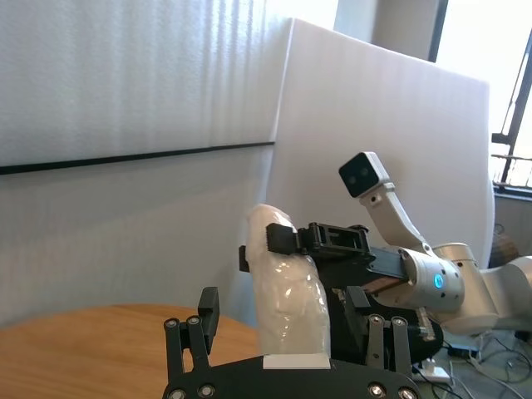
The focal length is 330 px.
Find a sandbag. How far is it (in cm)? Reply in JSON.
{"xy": [292, 308], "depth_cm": 17.7}
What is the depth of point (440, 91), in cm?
109.6
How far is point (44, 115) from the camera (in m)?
0.482
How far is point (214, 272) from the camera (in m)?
1.098
